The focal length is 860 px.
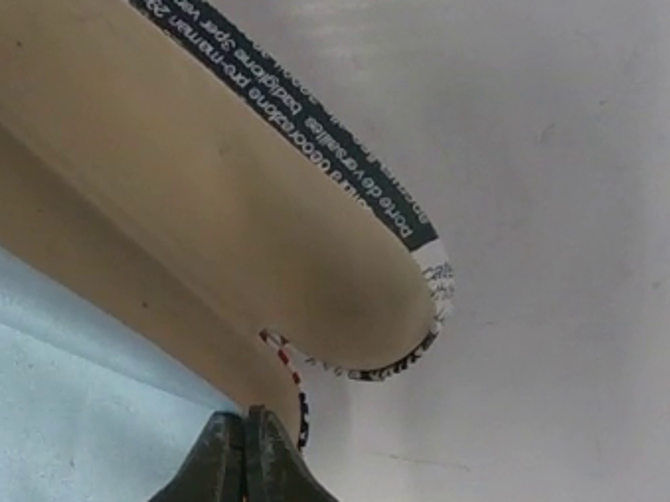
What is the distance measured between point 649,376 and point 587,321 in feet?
0.060

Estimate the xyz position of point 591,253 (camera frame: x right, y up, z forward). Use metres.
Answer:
(0.055, -0.001, 0.192)

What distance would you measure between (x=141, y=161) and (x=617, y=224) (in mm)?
105

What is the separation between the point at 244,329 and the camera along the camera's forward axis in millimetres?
189

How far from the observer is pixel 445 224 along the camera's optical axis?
19.4cm

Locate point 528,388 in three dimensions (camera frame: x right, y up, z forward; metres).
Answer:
(0.043, -0.031, 0.196)

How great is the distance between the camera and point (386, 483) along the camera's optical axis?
0.655ft

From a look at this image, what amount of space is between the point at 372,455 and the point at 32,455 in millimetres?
80

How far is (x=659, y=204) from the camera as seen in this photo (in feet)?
0.624

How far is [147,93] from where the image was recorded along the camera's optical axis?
187 mm

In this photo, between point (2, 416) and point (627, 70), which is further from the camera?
point (627, 70)

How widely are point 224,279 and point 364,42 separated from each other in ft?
0.197

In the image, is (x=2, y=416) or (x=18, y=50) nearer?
(x=2, y=416)

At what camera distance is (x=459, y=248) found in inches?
7.63

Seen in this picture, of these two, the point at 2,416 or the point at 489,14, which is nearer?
the point at 2,416

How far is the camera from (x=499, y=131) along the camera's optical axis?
7.53 inches

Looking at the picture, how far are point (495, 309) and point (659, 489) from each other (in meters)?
0.055

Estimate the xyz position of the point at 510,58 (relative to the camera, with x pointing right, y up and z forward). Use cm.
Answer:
(3.7, 4.0, 19.0)

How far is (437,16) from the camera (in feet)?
0.623

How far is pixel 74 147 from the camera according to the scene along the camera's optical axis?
0.192m
